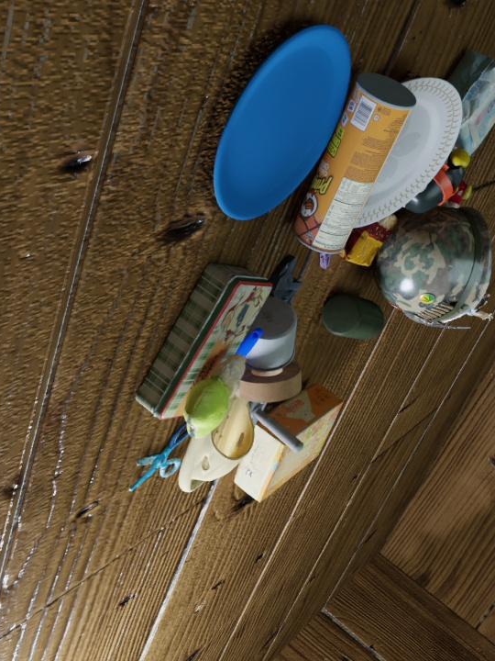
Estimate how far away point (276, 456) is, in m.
1.457
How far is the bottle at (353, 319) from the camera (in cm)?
145.4
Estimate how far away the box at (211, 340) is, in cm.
105.1
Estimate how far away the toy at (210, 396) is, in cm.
104.7
